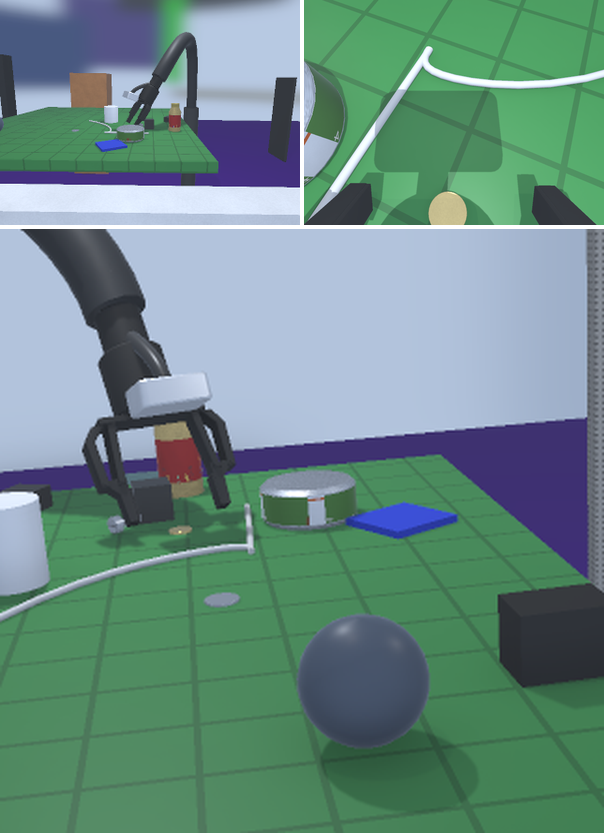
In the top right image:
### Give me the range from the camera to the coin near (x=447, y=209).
The camera is 0.095 metres from the coin near (x=447, y=209).

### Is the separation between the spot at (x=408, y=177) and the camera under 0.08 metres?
No

